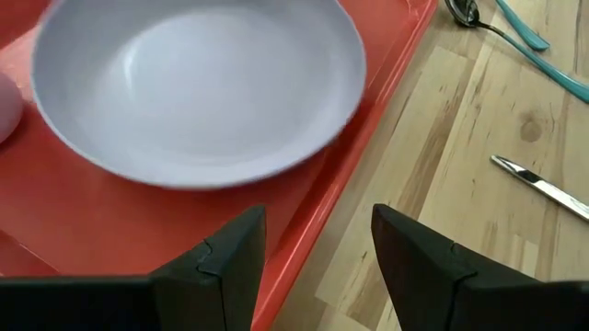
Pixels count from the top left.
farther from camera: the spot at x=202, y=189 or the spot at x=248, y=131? the spot at x=248, y=131
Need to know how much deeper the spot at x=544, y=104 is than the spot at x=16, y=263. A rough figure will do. 10 centimeters
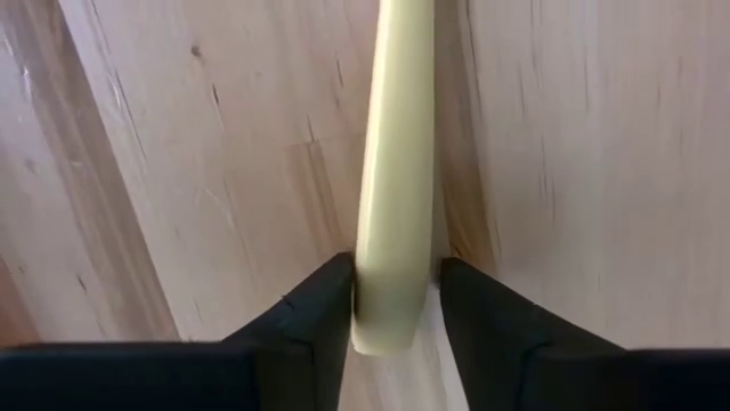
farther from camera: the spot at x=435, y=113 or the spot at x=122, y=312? the spot at x=122, y=312
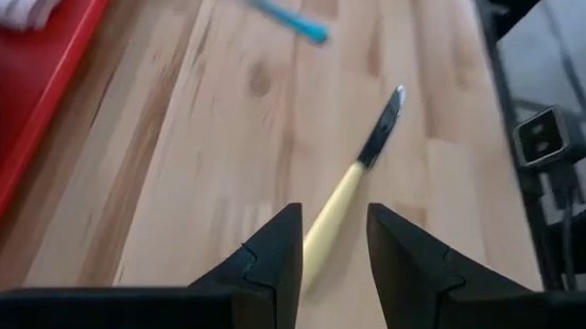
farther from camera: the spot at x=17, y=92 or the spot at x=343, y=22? the spot at x=343, y=22
